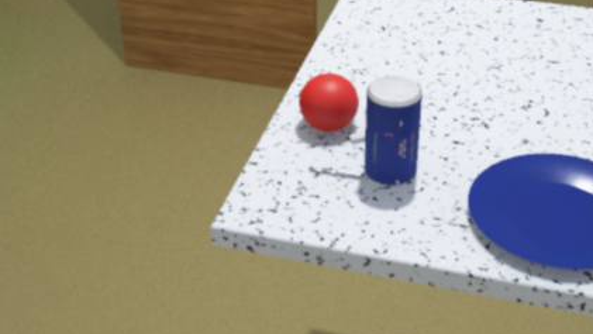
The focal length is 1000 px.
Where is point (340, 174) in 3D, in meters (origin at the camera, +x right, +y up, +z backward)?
(0.054, -0.009, -1.238)

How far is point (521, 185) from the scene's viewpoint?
1.21m

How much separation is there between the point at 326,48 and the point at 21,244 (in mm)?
1270

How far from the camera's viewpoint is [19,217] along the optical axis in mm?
2561

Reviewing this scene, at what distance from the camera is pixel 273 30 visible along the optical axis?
2928mm

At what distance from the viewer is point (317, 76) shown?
1.30 m

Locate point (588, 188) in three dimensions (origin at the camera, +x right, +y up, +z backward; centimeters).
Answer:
(35.2, -2.5, -120.7)

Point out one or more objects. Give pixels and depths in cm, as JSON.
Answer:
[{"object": "can", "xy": [392, 130], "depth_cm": 117.1}, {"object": "plate", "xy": [562, 210], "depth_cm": 117.5}]

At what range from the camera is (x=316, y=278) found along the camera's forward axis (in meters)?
2.36

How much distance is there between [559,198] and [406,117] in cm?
21.2

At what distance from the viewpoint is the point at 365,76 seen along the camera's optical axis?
1431 millimetres

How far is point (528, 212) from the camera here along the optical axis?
1.17 meters

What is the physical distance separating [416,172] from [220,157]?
61.80 inches

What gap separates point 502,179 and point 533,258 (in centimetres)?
14.8

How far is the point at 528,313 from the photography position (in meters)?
2.26
